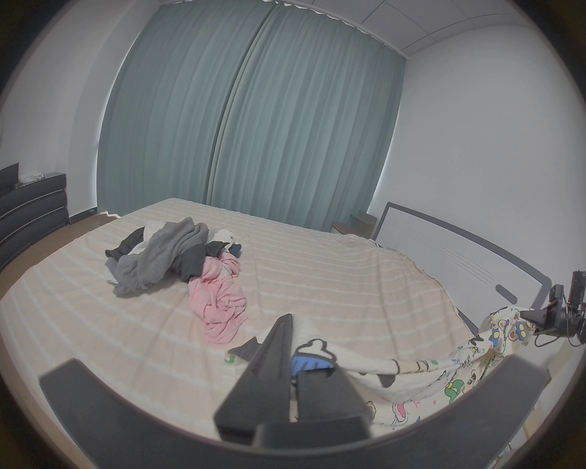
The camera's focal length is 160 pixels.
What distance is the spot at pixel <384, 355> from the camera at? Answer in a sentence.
The camera is 13.1 inches from the spot at pixel <384, 355>.
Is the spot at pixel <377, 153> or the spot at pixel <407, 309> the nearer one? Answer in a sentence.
It's the spot at pixel <407, 309>.
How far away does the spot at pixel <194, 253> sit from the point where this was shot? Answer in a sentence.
I'd estimate 15.4 inches.
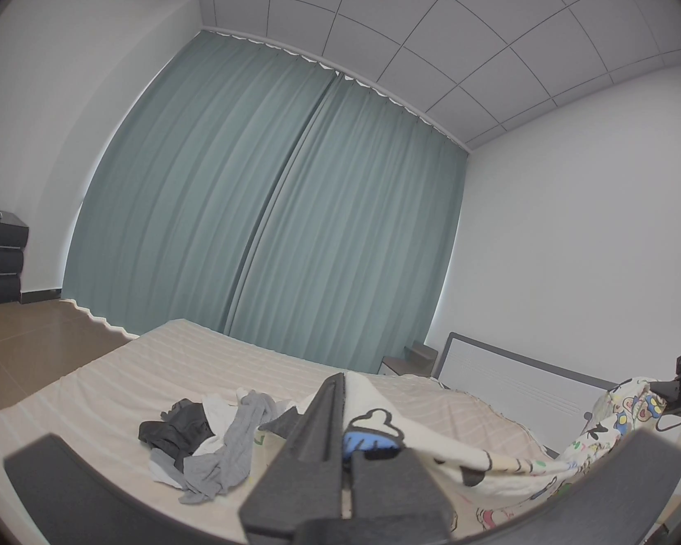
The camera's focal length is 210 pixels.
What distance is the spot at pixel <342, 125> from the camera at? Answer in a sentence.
The camera is 63.9 inches from the spot at pixel <342, 125>.
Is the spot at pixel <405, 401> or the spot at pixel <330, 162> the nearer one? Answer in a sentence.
It's the spot at pixel <405, 401>.
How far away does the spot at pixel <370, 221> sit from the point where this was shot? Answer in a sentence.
I'd estimate 67.3 inches.
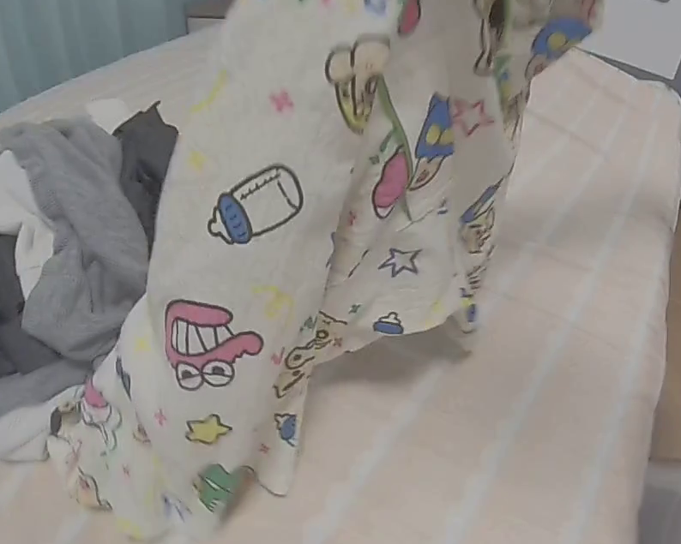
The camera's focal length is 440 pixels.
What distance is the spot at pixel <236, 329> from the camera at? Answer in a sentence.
The camera is 7.8 inches from the spot at pixel <236, 329>.
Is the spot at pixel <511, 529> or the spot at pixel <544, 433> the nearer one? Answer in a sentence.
It's the spot at pixel <511, 529>.
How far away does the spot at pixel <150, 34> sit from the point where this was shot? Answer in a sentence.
I'd estimate 62.4 inches.
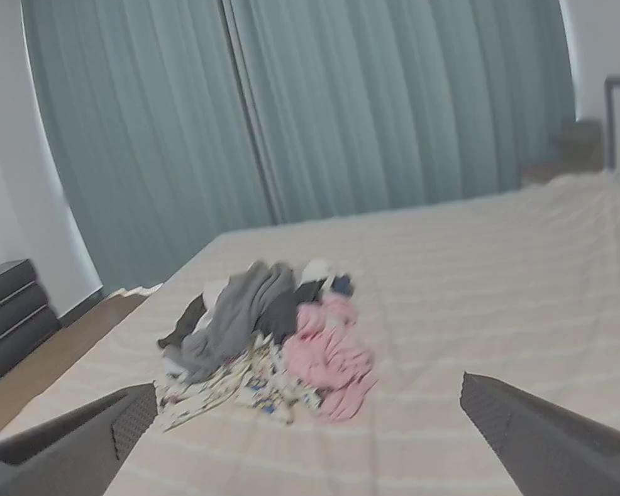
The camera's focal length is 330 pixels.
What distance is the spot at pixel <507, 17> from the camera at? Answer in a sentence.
The camera is 49.0 inches from the spot at pixel <507, 17>.
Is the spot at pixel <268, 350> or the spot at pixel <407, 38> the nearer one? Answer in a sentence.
It's the spot at pixel <268, 350>.
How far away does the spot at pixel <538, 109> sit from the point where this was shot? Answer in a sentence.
I'd estimate 56.0 inches.
